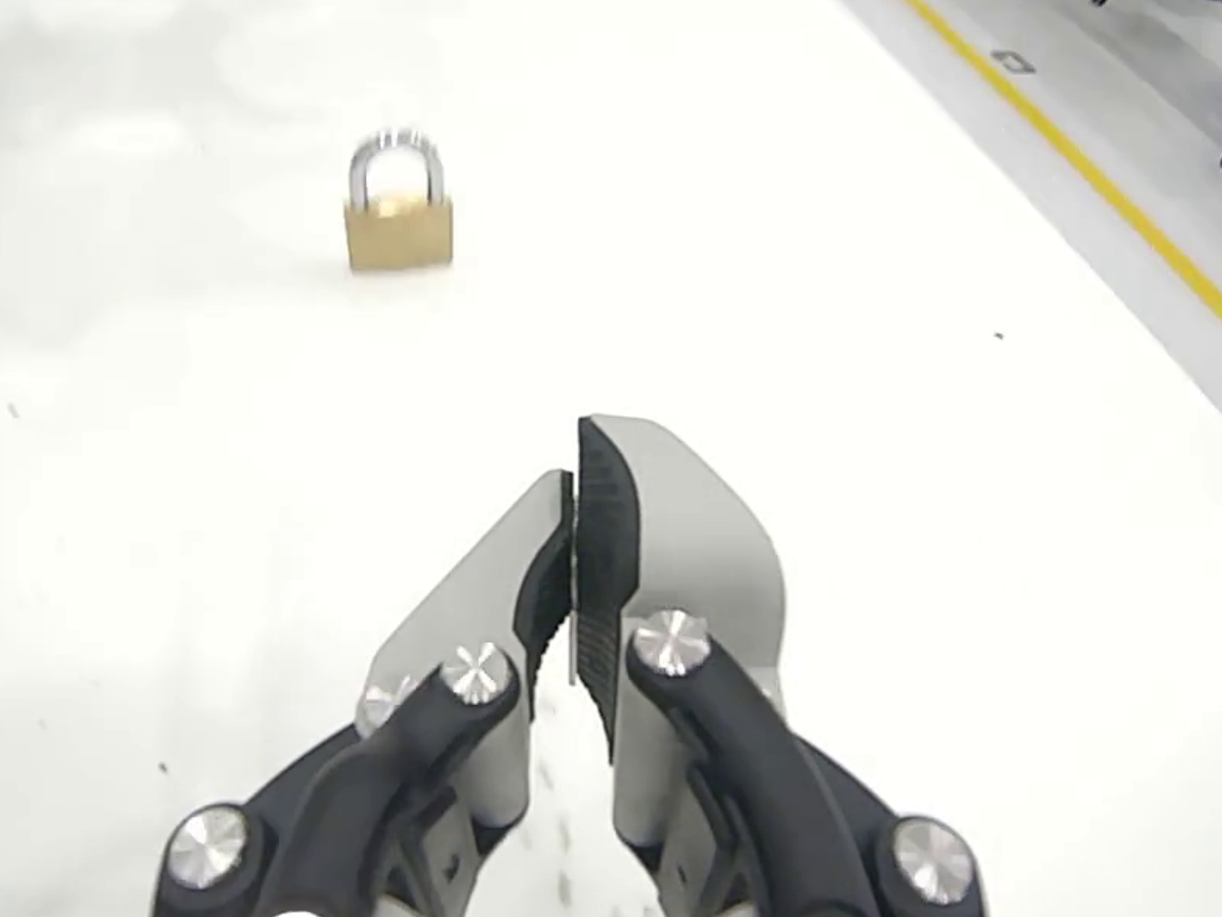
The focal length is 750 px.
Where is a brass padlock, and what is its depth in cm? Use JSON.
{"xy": [393, 233], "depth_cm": 32.0}
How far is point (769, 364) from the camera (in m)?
0.32
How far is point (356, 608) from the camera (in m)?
0.24
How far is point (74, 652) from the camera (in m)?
0.23
